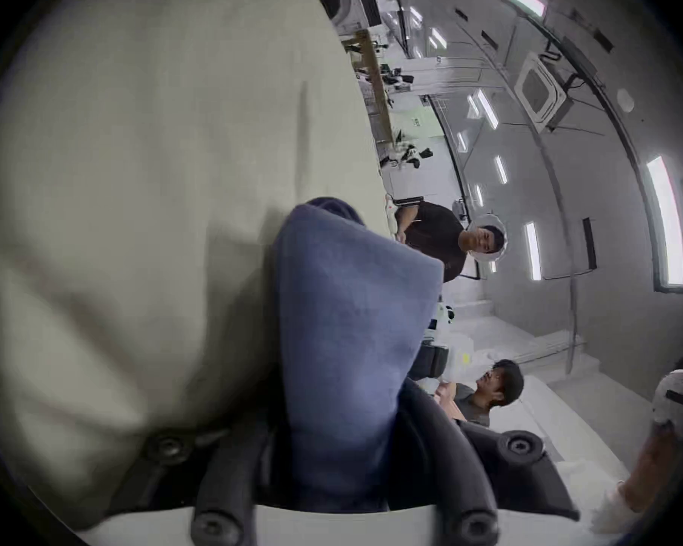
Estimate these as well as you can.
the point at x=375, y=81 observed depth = 1.24 meters
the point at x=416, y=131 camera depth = 4.20 meters
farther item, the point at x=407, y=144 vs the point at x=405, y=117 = the point at x=405, y=117
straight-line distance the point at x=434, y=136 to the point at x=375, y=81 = 3.99 meters
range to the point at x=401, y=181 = 4.76 meters
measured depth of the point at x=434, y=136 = 4.20 meters
